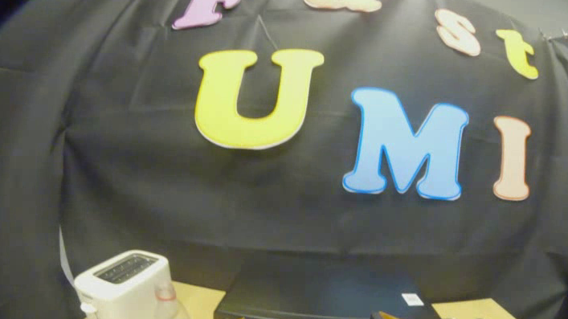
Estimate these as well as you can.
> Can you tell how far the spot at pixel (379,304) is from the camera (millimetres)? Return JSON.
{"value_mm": 312}
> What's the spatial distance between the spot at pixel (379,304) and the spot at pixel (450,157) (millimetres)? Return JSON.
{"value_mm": 512}
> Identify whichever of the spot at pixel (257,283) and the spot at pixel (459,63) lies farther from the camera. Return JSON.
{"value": "spot at pixel (459,63)"}
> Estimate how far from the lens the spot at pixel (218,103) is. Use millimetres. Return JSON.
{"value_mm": 676}
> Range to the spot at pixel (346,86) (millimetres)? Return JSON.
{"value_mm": 658}
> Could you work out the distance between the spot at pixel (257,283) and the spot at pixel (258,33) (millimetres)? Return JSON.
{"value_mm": 734}
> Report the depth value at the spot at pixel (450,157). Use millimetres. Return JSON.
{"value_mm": 611}
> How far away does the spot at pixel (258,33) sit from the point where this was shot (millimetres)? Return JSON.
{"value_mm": 687}
